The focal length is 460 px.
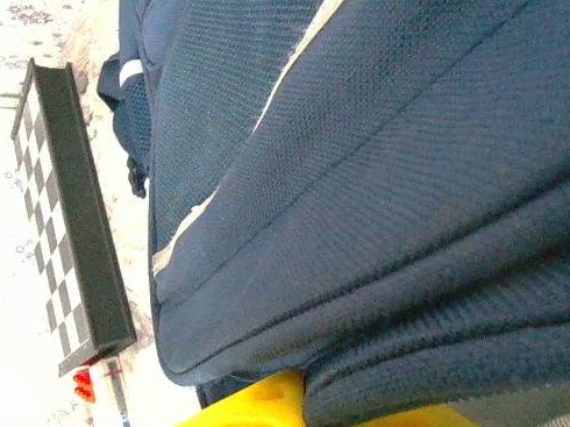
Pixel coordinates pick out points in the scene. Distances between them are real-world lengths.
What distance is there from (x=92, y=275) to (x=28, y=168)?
8.82 inches

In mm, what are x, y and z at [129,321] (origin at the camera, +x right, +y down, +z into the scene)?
(-164, 115, 491)

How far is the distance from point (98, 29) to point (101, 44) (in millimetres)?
16

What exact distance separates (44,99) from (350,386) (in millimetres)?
586

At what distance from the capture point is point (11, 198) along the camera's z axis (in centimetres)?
70.4

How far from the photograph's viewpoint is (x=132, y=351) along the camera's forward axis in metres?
0.505

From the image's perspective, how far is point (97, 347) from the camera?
1.537 ft

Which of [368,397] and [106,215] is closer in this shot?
[368,397]

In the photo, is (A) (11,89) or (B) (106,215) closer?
(B) (106,215)

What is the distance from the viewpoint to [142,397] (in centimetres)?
49.3

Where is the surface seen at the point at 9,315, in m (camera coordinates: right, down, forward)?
(-0.389, 0.145, 0.662)

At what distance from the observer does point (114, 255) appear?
1.676ft

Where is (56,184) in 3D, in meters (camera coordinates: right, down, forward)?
(-0.256, -0.032, 0.525)

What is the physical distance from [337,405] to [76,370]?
589 millimetres

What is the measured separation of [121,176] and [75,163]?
3.49 inches

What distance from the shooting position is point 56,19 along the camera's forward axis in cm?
59.8

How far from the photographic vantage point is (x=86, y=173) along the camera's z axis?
533 millimetres

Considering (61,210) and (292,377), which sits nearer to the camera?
(292,377)

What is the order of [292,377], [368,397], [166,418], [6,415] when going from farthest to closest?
[6,415] → [166,418] → [292,377] → [368,397]

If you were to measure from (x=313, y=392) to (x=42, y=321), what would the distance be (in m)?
0.720

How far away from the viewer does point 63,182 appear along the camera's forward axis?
0.518 metres

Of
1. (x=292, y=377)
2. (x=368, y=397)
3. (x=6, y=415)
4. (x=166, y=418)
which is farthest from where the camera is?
(x=6, y=415)

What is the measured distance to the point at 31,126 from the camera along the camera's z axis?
23.00 inches
